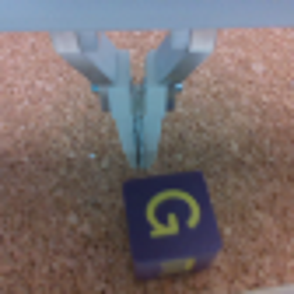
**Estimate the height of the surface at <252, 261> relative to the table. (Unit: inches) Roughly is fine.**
0 inches.

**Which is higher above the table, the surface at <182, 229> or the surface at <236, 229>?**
The surface at <182, 229>.

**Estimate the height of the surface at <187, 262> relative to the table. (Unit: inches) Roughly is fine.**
1 inch.

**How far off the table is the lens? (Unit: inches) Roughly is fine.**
7 inches.

